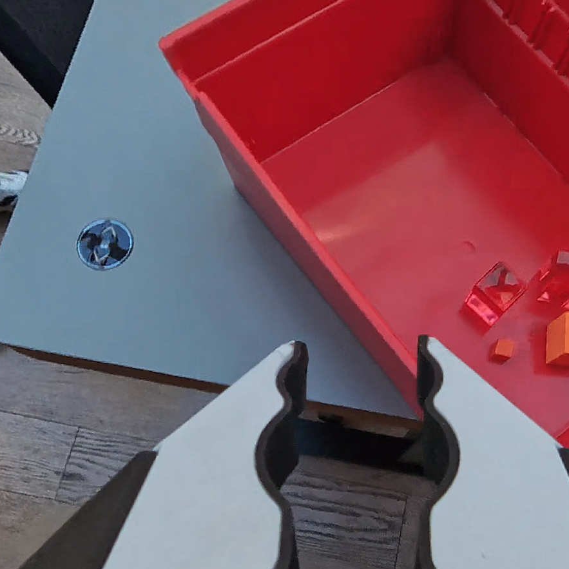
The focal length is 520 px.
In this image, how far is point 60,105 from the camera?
1.371 feet

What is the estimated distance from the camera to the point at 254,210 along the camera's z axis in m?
0.367

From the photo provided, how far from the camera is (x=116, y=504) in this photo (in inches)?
3.26

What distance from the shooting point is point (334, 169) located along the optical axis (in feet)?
1.226

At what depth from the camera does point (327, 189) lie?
14.47 inches

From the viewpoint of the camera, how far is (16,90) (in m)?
1.586

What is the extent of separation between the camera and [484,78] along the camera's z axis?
0.385 metres

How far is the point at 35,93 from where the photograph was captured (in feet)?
5.162
